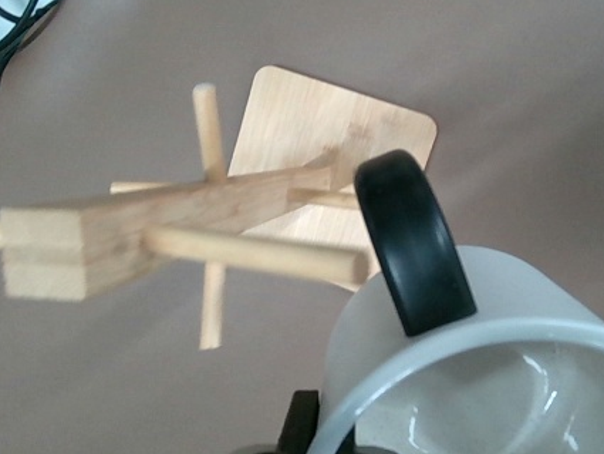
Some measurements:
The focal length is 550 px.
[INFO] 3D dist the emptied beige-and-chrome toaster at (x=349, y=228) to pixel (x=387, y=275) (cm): Not found.
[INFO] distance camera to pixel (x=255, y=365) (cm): 52.5
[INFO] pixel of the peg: (x=260, y=254)
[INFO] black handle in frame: Yep.
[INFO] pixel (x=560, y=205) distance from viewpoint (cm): 43.3
